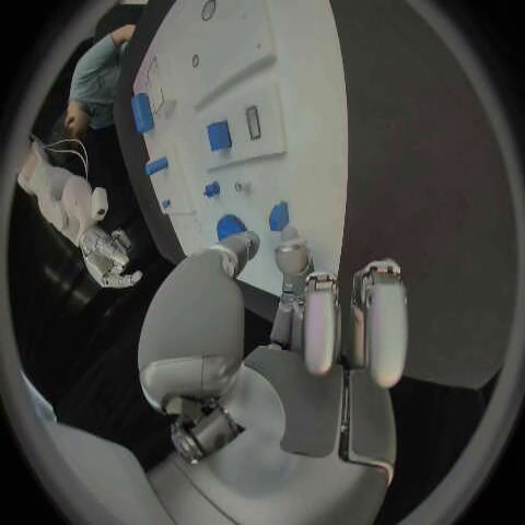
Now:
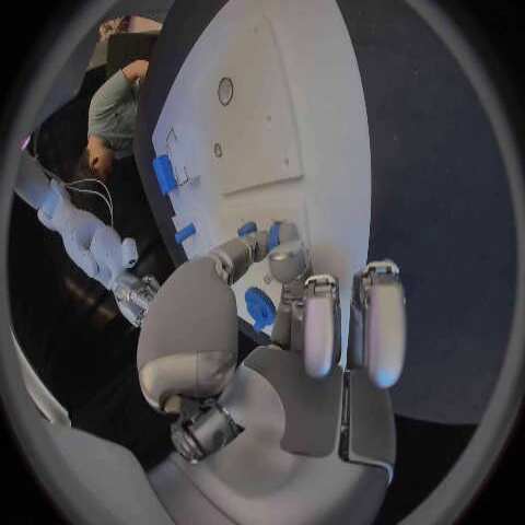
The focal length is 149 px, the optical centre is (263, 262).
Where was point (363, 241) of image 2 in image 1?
[345, 113]
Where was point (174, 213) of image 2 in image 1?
[148, 158]
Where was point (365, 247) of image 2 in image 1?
[348, 120]
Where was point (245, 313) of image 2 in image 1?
hidden
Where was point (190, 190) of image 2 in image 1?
[166, 120]
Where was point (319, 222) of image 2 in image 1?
[295, 101]
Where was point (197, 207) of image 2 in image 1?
[171, 137]
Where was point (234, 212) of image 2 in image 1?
[207, 122]
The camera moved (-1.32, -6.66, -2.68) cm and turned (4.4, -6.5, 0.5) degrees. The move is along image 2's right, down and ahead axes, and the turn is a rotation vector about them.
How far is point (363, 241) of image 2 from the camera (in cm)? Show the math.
Match in image 1: (345, 113)
Lens distortion: too large to triangulate
Depth ≈ 10.2 cm
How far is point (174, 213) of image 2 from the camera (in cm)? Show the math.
Match in image 1: (148, 158)
Lens distortion: too large to triangulate
Depth ≈ 31.3 cm
